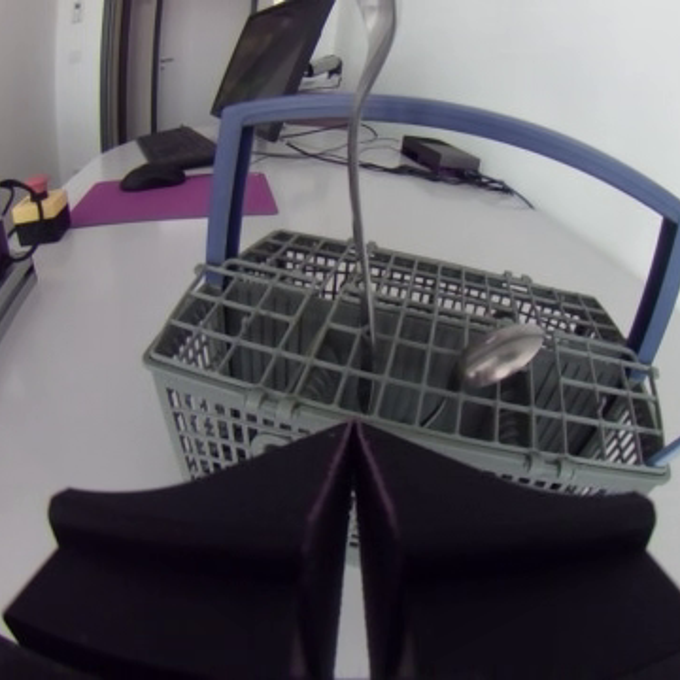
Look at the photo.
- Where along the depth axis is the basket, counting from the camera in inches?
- 6.4 inches
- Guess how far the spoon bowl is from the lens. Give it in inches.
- 5.9 inches
